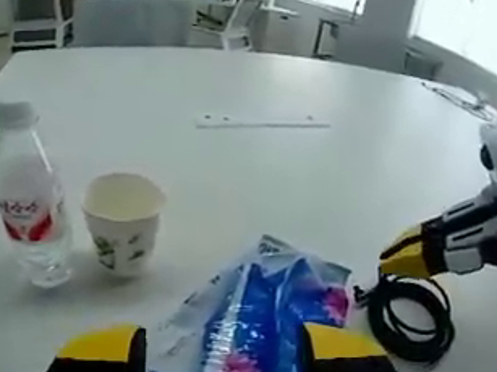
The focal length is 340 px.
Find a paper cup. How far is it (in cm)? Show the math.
Position in the image: (123, 202)
Opposite edges: (108, 268), (130, 174)
Size in the image = √((130 − 108)² + (268 − 174)²) = 97 px
Physical size ≈ 8.8 cm
Distance = focal length × physical size ÷ size in the image = 340 × 8.8 ÷ 97 = 30.8 cm
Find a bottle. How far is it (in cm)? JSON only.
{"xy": [23, 178], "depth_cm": 21.1}
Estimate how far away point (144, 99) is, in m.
0.664
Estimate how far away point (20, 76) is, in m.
0.712
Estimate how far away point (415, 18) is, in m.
2.390
